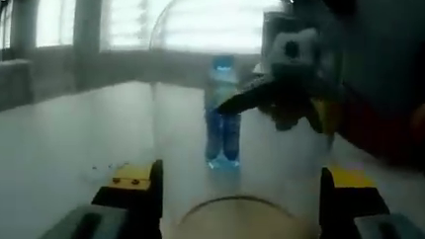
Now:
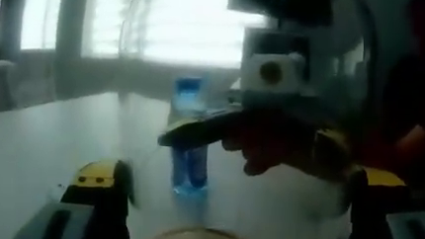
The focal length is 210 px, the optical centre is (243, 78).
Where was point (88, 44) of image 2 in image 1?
[107, 38]
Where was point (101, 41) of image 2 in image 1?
[120, 34]
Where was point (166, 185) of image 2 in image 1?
[200, 160]
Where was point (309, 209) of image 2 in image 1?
hidden
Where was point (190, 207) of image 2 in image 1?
[224, 180]
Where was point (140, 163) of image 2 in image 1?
[172, 146]
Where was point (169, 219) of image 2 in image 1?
[205, 192]
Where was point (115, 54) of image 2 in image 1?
[135, 46]
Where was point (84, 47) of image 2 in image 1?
[103, 41]
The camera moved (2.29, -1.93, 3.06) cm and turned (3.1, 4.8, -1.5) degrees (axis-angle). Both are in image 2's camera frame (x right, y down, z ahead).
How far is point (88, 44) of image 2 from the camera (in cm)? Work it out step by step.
Same point in image 1: (107, 38)
Lens distortion: too large to triangulate
Estimated depth ≈ 161.0 cm
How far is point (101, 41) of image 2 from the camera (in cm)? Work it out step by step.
Same point in image 1: (120, 34)
Lens distortion: too large to triangulate
Estimated depth ≈ 156.1 cm
